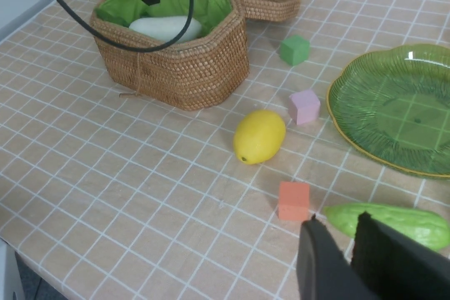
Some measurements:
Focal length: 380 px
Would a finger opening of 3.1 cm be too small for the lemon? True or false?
True
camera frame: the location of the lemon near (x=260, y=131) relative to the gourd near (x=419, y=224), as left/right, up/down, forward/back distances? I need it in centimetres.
Left: 14.8 cm, up: 10.5 cm, forward: 10.9 cm
